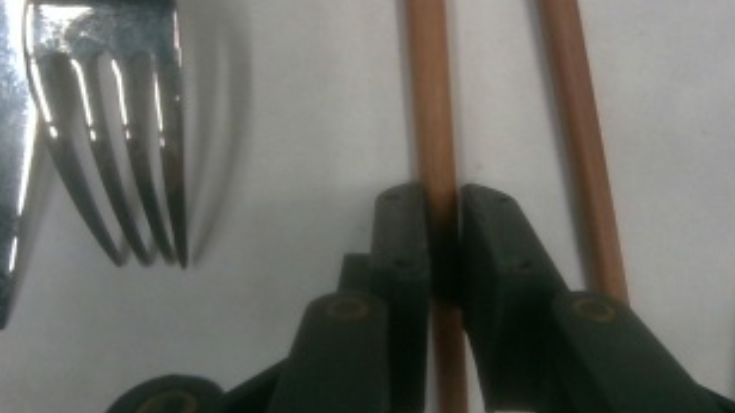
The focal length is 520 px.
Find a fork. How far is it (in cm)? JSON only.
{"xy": [99, 10], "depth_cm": 8.3}
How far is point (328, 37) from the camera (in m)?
0.10
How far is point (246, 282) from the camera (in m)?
0.11
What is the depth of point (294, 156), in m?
0.10
